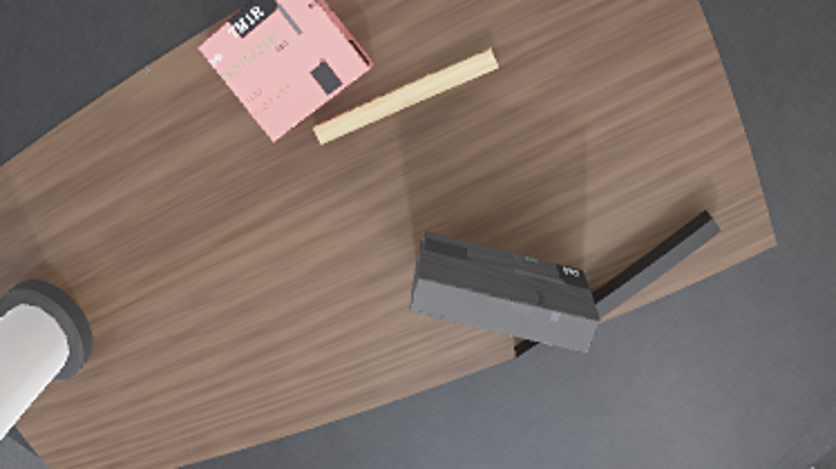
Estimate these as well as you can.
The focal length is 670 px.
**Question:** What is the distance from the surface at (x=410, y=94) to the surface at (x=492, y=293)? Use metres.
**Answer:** 0.130 meters

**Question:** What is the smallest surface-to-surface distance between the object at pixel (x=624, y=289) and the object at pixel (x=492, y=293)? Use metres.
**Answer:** 0.005 meters

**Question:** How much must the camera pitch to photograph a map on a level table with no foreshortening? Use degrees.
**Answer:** 23 deg

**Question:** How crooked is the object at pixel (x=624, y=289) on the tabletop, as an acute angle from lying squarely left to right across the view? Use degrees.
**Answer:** 41 deg

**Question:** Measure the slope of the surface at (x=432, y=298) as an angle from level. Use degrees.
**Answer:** 0 deg

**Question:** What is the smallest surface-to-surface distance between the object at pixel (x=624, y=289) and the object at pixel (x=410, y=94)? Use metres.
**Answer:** 0.164 meters

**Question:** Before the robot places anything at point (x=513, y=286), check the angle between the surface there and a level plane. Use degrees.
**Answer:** 90 deg

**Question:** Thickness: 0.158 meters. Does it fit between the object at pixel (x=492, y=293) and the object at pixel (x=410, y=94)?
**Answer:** no

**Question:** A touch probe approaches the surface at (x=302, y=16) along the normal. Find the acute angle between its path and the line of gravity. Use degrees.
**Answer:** 0 deg

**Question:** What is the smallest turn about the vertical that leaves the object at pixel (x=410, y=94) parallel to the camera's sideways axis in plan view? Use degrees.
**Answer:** 24 deg

